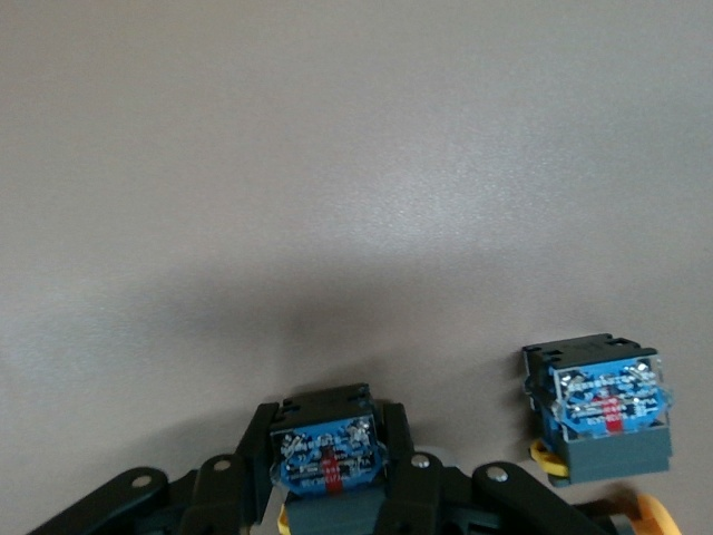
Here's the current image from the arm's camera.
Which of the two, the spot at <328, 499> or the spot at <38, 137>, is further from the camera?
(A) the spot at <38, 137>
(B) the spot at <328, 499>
(A) the spot at <38, 137>
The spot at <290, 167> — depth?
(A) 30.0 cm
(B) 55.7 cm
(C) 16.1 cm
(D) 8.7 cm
(C) 16.1 cm
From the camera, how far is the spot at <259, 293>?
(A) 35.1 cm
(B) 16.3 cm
(B) 16.3 cm
